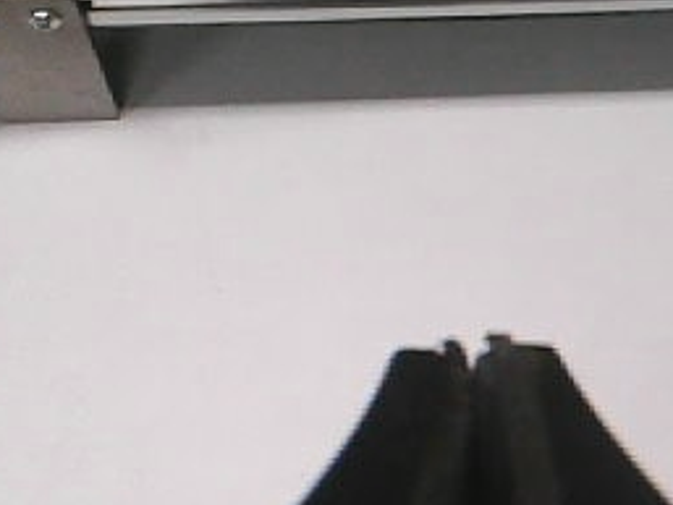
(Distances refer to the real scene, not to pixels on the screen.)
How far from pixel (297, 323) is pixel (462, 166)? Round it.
7 centimetres.
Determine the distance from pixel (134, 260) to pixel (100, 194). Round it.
2 centimetres.
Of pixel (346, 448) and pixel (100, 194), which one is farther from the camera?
Pixel (100, 194).
